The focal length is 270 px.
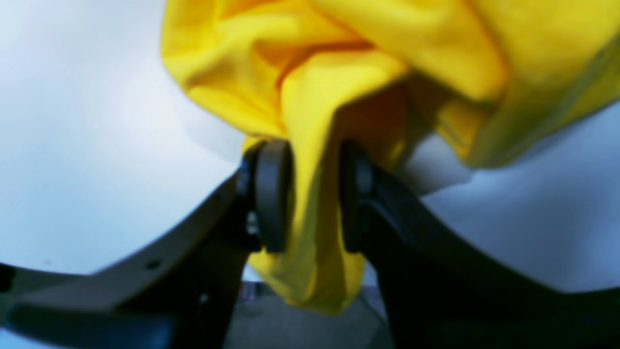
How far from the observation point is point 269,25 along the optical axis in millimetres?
93

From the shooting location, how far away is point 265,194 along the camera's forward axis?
83 mm

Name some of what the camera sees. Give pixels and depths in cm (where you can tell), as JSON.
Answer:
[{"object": "t-shirt", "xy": [310, 145], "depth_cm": 9.1}, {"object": "table", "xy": [72, 121]}]

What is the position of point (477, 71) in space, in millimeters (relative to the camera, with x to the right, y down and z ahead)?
(53, -33, 84)

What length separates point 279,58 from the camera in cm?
9.9

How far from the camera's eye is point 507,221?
14.7cm

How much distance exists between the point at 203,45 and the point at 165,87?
0.169ft

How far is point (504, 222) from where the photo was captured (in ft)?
0.484

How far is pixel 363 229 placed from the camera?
3.41 inches

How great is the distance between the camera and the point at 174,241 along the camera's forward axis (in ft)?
0.213

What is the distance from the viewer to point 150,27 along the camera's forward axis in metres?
0.137

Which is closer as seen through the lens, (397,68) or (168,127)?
(397,68)

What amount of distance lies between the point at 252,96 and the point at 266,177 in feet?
0.136

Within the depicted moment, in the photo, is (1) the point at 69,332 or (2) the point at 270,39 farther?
(2) the point at 270,39

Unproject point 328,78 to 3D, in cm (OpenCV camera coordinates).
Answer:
(0.6, -3.3, 9.1)

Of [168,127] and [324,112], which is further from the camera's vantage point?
[168,127]

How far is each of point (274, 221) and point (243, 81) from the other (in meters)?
0.057

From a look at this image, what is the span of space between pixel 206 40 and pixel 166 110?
0.058m
